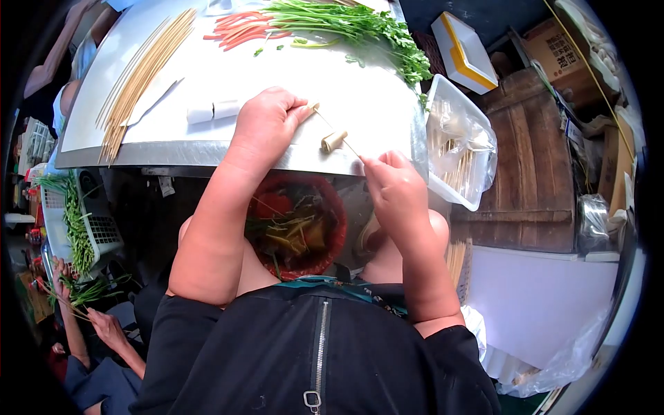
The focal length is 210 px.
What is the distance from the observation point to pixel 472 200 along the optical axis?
508mm

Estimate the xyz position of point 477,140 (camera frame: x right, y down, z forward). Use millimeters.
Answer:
(376, -152, 426)

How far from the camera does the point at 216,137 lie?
0.863 ft

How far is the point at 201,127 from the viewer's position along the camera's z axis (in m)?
0.26

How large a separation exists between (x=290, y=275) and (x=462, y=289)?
66.0cm

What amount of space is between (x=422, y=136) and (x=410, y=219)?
0.18m

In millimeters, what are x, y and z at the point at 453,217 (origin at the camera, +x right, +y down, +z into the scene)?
(617, 85, 920)

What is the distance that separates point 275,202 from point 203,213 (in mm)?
295

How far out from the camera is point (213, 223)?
20.7 cm

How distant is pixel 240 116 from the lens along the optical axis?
21.5 cm

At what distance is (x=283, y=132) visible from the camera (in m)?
0.23

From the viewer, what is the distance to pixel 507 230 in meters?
0.64

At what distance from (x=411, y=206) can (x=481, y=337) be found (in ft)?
2.52

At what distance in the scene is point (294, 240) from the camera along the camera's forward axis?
1.861ft

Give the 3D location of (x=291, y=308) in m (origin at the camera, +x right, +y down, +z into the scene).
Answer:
(-0.048, 0.139, 0.248)

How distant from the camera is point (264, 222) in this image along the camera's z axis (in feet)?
1.71

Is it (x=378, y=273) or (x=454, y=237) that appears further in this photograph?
(x=454, y=237)

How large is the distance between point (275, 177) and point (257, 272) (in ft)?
0.84

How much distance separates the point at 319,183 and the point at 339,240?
0.511 feet
